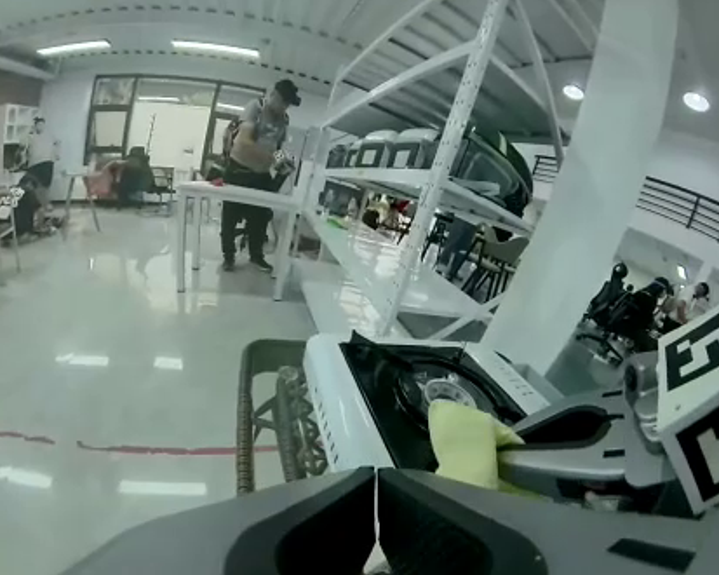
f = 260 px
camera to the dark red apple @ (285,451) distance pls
not found

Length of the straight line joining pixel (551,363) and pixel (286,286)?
approximately 1.99 m

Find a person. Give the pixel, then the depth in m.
(258,168), 2.17 m

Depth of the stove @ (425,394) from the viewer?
approximately 0.26 m

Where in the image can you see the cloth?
(467,448)

